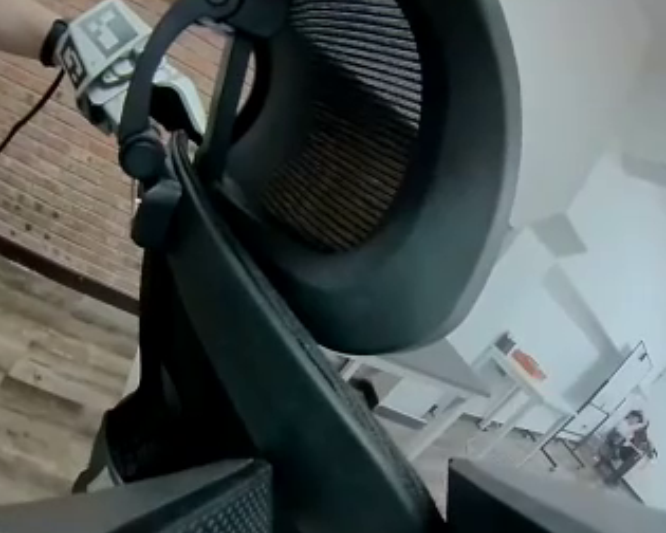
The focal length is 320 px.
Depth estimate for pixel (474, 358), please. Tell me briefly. Along the camera's viewing axis, pixel (474, 358) is 6.1 feet out.
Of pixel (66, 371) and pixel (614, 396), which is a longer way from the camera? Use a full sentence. Between pixel (614, 396) and pixel (66, 371), the one that lies farther from the camera is pixel (614, 396).
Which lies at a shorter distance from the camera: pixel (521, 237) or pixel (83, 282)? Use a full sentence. Between pixel (521, 237) and pixel (83, 282), the one more in the foreground is pixel (83, 282).
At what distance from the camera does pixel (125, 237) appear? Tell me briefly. The depth at pixel (125, 237) is 4.2 feet.
